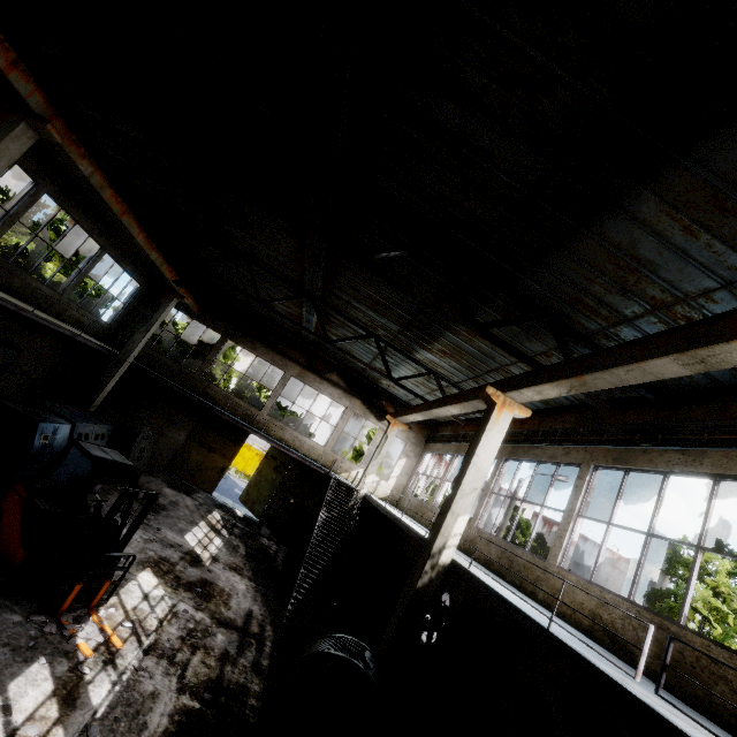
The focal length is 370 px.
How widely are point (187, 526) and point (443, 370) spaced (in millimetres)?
11202

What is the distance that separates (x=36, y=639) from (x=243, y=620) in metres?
4.85

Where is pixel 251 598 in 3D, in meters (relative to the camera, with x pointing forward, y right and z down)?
(10.97, -3.48, 6.84)

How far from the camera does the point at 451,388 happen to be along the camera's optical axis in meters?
15.6

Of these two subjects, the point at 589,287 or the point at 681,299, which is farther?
the point at 589,287

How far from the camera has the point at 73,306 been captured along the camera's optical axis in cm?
1612

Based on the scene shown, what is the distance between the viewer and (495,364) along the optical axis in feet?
37.9

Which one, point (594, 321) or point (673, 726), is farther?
point (594, 321)

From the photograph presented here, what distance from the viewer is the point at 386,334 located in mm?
14133

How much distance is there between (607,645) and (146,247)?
17.1 m

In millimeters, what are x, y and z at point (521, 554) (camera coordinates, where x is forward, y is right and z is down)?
(9781, 4050, 4936)

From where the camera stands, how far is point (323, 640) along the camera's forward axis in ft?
21.4

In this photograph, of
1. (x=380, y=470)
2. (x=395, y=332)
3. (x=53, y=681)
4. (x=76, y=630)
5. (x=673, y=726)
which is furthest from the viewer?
(x=380, y=470)

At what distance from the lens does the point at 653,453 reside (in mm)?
7832

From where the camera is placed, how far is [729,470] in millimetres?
6332

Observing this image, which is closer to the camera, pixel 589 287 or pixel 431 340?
pixel 589 287

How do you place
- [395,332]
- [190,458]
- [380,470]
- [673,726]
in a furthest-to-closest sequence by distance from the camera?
[380,470] > [190,458] > [395,332] > [673,726]

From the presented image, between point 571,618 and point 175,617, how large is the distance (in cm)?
845

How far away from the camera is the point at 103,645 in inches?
251

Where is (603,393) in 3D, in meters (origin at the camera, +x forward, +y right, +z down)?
(7.90, 5.05, 0.53)

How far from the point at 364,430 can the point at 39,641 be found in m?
67.9

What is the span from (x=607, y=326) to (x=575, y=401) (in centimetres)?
409

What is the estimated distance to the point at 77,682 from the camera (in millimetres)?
5492
